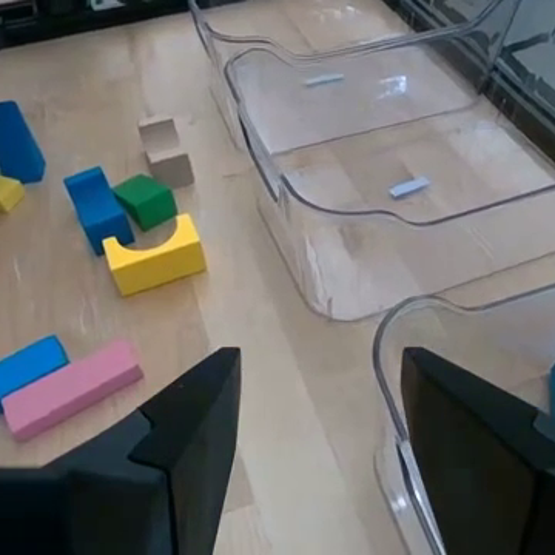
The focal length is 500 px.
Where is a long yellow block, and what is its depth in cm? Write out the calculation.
Position in the image: (142, 269)
Opposite edges: (110, 269), (200, 240)
Apparent size = √((200 − 110)² + (269 − 240)²) = 95 px
Physical size ≈ 5.9 cm
Distance = focal length × physical size ÷ apparent size = 500 × 5.9 ÷ 95 = 31.1 cm
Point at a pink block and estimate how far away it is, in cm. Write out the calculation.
Position in the image: (43, 403)
Opposite edges: (60, 369), (82, 410)
Apparent size = √((82 − 60)² + (410 − 369)²) = 47 px
Physical size ≈ 2.7 cm
Distance = focal length × physical size ÷ apparent size = 500 × 2.7 ÷ 47 = 28.7 cm
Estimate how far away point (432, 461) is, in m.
0.089
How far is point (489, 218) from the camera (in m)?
0.362
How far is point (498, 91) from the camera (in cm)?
44.0
